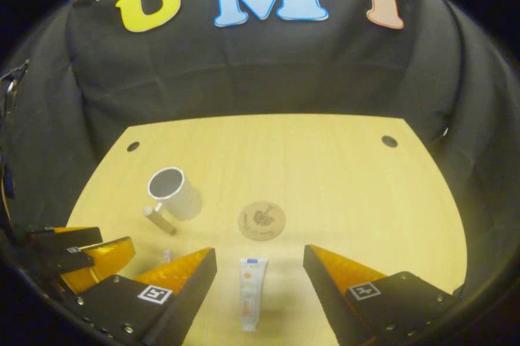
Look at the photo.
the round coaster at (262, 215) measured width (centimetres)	9.3
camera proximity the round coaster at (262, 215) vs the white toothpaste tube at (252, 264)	white toothpaste tube
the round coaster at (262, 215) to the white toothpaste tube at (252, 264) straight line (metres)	0.116
